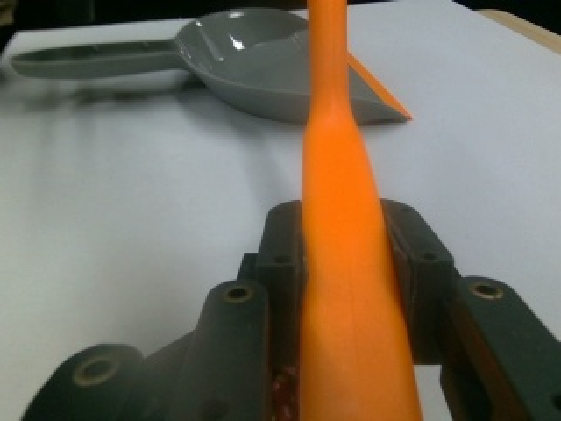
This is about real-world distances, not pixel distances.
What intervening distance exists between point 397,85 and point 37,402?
309mm

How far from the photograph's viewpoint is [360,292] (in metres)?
0.077

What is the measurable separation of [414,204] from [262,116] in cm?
12.5

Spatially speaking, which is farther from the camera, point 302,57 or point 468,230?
point 302,57

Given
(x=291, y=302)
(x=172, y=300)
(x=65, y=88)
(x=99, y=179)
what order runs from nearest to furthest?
(x=291, y=302) < (x=172, y=300) < (x=99, y=179) < (x=65, y=88)

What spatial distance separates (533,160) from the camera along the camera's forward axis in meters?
0.227

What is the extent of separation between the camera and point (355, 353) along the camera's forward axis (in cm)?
6.8

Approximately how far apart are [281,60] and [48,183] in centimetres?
20.7

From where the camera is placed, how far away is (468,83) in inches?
11.99

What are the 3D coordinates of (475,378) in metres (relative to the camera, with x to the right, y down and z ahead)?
(0.032, 0.027, 0.060)

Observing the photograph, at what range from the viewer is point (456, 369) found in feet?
0.218

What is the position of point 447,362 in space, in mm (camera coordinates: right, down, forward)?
(32, 29, 71)

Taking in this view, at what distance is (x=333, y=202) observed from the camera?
9.3 cm

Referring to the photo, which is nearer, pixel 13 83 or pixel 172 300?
pixel 172 300

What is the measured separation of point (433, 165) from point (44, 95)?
0.290 metres

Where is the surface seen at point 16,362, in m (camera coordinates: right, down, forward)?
(-0.098, 0.057, 0.148)

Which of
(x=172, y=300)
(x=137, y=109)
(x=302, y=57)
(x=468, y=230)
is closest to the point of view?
(x=172, y=300)

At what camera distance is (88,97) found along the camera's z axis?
297 millimetres

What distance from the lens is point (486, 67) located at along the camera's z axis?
32.6 cm

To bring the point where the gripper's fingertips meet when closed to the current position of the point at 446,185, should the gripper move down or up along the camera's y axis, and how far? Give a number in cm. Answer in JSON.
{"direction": "up", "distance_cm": 2.1}

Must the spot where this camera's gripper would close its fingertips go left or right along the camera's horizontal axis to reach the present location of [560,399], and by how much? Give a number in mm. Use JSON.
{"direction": "right", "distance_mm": 17}

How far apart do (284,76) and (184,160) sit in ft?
0.414

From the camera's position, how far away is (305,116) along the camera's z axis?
0.255m

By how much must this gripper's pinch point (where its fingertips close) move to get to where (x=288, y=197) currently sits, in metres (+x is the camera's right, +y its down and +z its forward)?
(-0.012, -0.013, 0.097)

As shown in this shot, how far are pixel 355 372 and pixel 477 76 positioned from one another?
1.067 feet

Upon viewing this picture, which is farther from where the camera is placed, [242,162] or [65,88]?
[65,88]

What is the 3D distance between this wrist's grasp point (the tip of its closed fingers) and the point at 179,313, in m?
0.083
